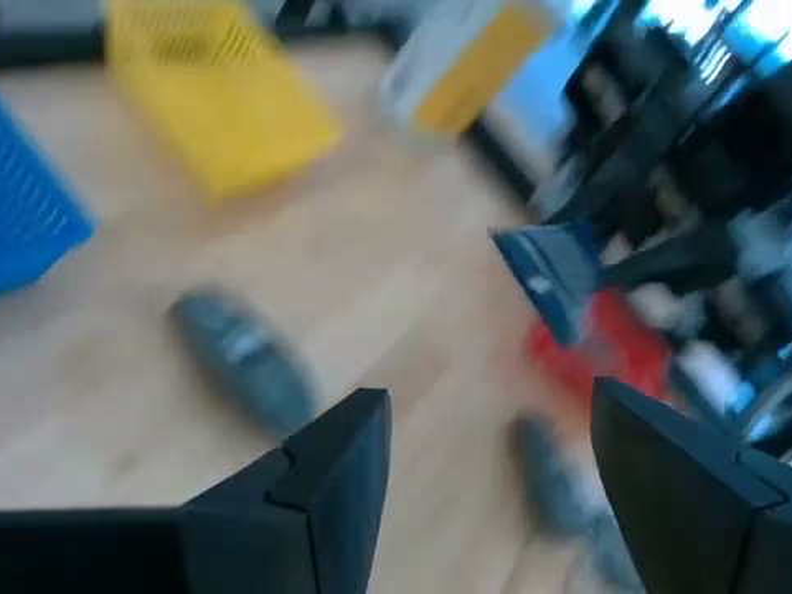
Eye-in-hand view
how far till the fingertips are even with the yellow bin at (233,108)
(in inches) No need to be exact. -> 15 inches.
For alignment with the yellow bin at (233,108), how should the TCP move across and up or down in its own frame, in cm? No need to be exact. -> 19 centimeters left / 6 centimeters up.
